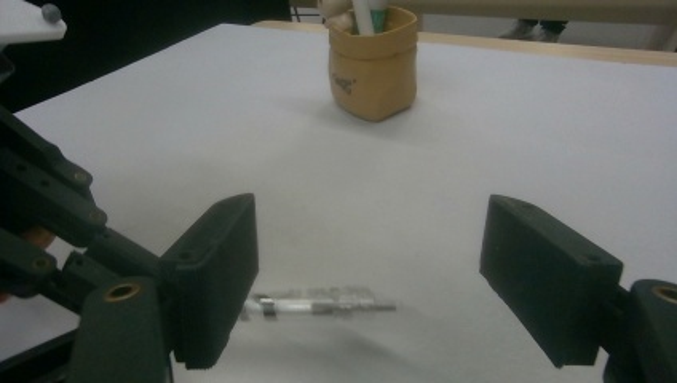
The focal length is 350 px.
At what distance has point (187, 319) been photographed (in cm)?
6.8

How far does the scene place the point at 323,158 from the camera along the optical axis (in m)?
0.284

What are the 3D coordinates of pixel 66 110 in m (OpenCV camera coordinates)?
(-0.324, -0.098, 0.411)

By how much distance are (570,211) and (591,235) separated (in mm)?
20

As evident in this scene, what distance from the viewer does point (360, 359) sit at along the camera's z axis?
0.532 feet

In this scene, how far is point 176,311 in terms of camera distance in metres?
0.067

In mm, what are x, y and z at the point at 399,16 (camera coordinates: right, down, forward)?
(55, -154, 301)

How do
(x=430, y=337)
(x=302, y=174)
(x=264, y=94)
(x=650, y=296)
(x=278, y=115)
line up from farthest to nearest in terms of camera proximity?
1. (x=264, y=94)
2. (x=278, y=115)
3. (x=302, y=174)
4. (x=430, y=337)
5. (x=650, y=296)

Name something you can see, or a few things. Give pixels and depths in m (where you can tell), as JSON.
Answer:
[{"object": "tan pouch-like holder", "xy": [376, 75], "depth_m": 0.284}, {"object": "white tabletop", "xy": [511, 174], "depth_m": 0.243}, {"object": "clear pen", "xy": [320, 305]}]

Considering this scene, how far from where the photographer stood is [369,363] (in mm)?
160

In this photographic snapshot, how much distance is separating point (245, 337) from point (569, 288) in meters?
0.153

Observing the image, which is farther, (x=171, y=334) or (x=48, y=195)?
(x=48, y=195)

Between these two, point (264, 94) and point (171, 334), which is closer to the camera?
point (171, 334)

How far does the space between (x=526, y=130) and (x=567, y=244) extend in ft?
0.793

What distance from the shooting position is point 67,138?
1.175ft

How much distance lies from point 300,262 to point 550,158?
7.62 inches

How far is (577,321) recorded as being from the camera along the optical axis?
0.224 ft

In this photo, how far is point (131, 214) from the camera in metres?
0.258
